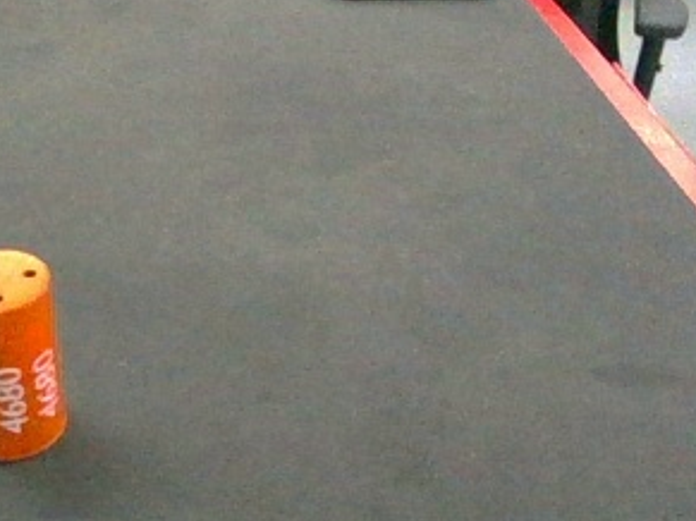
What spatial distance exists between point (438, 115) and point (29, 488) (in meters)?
0.49

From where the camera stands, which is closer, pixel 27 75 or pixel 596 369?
pixel 596 369

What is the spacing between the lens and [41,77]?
78.6cm

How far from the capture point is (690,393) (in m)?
0.49

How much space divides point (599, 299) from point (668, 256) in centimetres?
7.6

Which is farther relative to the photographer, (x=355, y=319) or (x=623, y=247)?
(x=623, y=247)

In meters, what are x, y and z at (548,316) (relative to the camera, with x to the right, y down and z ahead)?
(0.107, 0.031, 0.536)

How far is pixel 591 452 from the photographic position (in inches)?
17.44

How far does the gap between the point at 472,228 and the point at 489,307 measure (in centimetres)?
9.3

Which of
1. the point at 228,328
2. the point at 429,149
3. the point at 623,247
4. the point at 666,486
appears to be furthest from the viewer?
the point at 429,149

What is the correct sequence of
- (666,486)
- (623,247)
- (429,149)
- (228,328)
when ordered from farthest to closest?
1. (429,149)
2. (623,247)
3. (228,328)
4. (666,486)

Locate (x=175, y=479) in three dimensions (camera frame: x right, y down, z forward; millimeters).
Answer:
(-73, 93, 400)

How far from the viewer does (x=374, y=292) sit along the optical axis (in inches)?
21.35

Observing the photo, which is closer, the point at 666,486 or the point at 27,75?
the point at 666,486

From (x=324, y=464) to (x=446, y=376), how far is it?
92mm

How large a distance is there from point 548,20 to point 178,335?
26.63 inches

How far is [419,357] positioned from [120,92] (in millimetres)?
404

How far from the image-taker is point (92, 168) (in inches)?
25.44

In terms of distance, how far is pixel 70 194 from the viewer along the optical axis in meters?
0.61

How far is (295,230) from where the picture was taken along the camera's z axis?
23.45 inches

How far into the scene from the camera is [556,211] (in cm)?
65.0

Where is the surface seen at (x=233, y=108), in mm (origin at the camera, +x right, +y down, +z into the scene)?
(-92, -121, 758)

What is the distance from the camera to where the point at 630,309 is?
551 mm
